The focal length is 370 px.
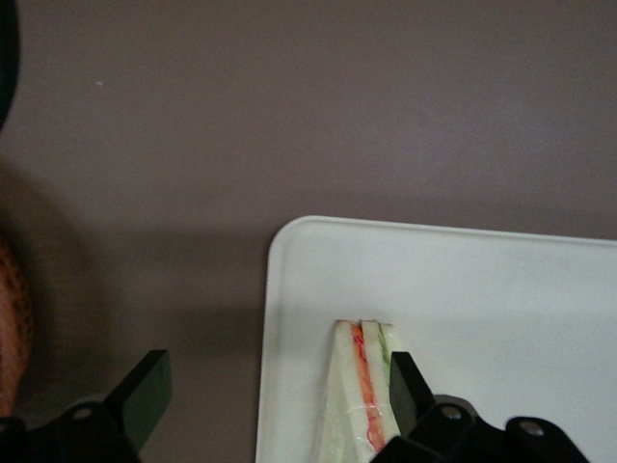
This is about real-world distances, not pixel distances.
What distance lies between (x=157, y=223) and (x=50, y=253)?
0.296 ft

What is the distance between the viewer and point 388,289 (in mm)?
295

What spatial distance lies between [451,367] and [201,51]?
314 millimetres

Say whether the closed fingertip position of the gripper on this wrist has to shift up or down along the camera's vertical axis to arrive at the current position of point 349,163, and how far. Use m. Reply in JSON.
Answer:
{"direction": "up", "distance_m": 0.108}

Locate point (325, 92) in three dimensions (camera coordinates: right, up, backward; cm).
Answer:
(1.1, 10.7, -27.7)

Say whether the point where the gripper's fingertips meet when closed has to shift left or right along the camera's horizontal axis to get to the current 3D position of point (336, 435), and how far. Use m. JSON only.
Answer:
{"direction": "right", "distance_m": 0.031}

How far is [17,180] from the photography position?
28.8 centimetres

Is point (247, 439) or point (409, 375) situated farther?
point (247, 439)

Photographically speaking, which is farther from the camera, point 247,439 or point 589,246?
point 247,439

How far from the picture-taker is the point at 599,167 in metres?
0.281

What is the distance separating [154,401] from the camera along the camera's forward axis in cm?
13.3

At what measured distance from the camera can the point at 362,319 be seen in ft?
0.982

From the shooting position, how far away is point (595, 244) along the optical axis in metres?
0.288

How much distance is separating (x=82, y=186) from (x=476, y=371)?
0.347m

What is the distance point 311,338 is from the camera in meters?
0.301

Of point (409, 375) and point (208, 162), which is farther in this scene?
point (208, 162)

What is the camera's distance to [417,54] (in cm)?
27.2

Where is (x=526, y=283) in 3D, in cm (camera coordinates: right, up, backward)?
(17.0, -3.7, -29.3)

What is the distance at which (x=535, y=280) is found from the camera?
293 mm

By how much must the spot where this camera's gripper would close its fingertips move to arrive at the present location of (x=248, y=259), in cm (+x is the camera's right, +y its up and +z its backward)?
(-3.7, 3.4, -13.2)

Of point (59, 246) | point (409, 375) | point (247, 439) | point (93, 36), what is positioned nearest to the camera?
point (409, 375)

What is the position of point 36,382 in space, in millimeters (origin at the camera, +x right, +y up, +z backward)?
(-228, -121, -309)

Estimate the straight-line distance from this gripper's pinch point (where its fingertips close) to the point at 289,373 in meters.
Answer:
0.154

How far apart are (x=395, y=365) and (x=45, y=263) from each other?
11.49 inches

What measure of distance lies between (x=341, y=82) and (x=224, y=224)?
139 millimetres

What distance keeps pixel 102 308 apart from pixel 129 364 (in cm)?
5.2

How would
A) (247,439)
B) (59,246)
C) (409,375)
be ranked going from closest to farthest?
(409,375) → (59,246) → (247,439)
